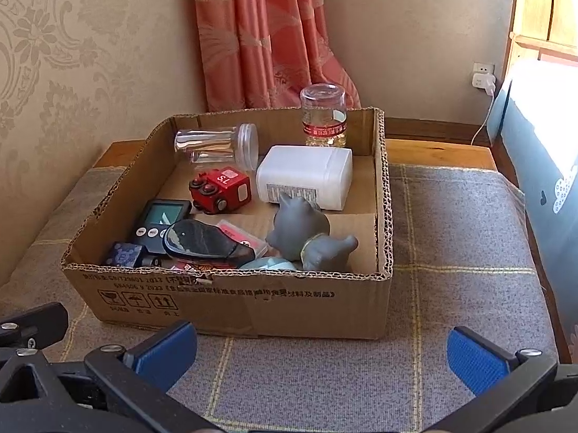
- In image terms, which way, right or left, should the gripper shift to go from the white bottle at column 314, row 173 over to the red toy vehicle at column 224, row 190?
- left
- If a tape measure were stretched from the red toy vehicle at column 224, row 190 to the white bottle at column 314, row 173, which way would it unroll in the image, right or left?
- right
